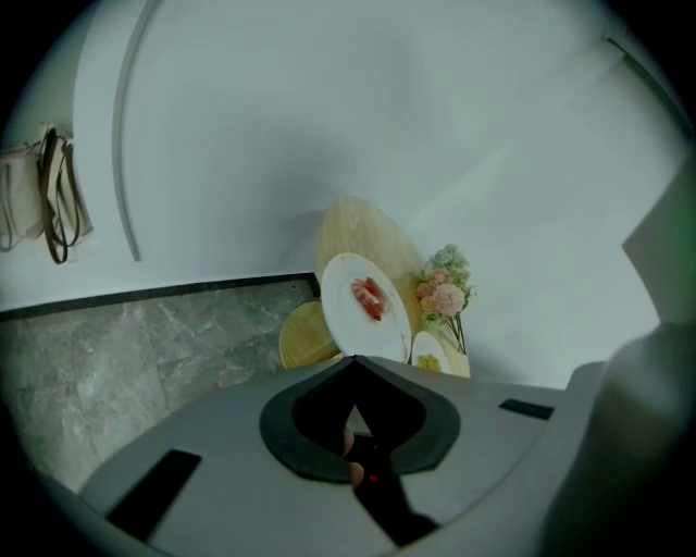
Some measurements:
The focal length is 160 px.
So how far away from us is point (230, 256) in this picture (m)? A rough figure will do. Around 0.53 metres.
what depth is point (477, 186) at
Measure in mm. Somewhere near 541 millimetres.
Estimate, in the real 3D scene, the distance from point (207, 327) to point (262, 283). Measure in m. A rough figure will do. Straight line: 0.36 metres.
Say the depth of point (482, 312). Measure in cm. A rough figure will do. That's 60 centimetres.
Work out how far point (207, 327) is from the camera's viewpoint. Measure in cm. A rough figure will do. It's 56 centimetres away.
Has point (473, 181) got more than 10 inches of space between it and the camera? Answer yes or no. yes
